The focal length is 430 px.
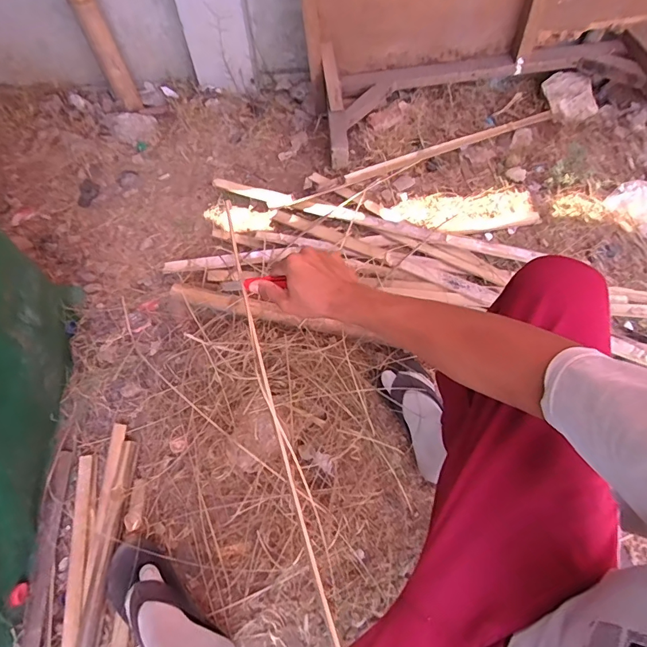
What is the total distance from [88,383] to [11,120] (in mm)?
927

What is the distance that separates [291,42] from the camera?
1.270 metres

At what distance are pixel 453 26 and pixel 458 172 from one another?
40.4cm

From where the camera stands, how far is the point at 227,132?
1.244m

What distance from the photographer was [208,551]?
75.3 centimetres

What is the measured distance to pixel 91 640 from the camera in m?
0.692

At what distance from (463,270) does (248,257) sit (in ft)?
1.647

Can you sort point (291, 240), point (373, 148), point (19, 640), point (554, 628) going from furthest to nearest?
point (373, 148)
point (291, 240)
point (19, 640)
point (554, 628)

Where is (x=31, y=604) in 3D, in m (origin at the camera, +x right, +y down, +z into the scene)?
(-0.479, 0.460, 0.702)

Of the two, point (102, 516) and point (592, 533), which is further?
point (102, 516)

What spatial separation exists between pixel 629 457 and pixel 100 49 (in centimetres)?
145.8

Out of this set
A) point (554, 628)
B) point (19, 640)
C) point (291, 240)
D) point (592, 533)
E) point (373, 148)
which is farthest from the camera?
point (373, 148)

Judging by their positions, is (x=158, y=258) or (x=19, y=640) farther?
(x=158, y=258)

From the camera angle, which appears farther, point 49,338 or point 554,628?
point 49,338

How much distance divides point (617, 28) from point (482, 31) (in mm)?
371

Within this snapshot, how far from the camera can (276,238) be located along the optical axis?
103.0 cm

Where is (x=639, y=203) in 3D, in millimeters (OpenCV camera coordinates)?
(794, -302, 1076)

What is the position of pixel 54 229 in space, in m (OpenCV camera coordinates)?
(-0.716, -0.249, 1.137)

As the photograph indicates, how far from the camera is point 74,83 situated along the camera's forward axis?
1343mm

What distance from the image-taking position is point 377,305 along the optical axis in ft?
1.584

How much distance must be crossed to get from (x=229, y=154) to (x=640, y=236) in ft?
3.593

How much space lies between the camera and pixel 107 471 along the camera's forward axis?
0.816 meters

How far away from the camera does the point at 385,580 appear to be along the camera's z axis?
0.737 metres
